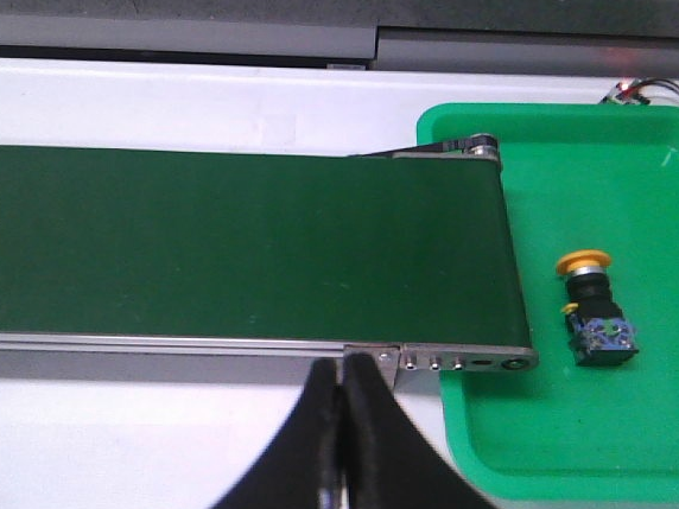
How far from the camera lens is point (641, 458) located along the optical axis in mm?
370

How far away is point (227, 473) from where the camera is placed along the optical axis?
36.1 centimetres

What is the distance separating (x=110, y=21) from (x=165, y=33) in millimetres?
49

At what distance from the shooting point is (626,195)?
49.3 centimetres

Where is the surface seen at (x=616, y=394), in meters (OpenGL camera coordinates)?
(0.183, -0.092, -0.392)

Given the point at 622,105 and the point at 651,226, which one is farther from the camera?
the point at 622,105

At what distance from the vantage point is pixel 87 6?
1.711 feet

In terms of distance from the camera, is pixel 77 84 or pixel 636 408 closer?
pixel 636 408

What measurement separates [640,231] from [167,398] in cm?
38.0

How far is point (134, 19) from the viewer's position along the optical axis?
53.9cm

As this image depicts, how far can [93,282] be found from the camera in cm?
35.8

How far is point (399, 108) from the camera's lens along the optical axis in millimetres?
547

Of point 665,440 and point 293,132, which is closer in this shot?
point 665,440

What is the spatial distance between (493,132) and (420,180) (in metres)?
0.141

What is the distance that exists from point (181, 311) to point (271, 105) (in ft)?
0.863

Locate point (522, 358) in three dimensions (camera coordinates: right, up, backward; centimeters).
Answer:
(10.6, -6.0, -34.1)

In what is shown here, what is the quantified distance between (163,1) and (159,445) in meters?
0.375

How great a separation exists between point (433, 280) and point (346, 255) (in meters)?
0.058

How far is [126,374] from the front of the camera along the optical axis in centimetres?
39.0

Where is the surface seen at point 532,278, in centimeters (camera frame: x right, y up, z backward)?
(14.6, -1.8, -44.3)

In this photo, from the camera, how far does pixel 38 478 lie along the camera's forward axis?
357 mm

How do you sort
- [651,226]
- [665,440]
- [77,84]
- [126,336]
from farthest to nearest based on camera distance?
[77,84], [651,226], [665,440], [126,336]

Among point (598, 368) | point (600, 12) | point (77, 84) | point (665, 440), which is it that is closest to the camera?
point (665, 440)
